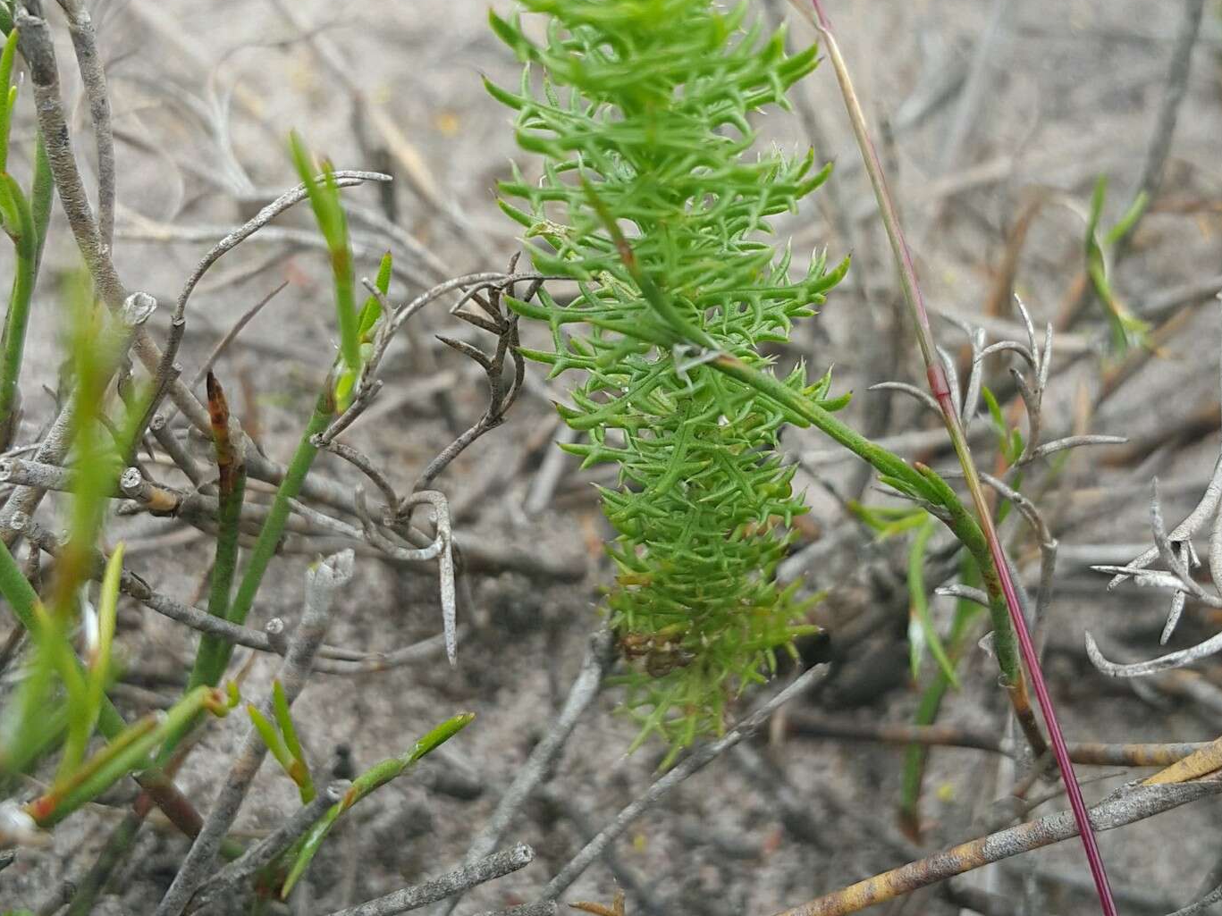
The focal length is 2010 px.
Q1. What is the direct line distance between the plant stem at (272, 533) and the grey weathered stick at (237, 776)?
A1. 1.0 inches

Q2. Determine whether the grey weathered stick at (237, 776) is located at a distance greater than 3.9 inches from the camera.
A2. yes

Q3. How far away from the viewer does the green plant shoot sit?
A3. 8.0 inches

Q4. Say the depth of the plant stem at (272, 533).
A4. 8.6 inches

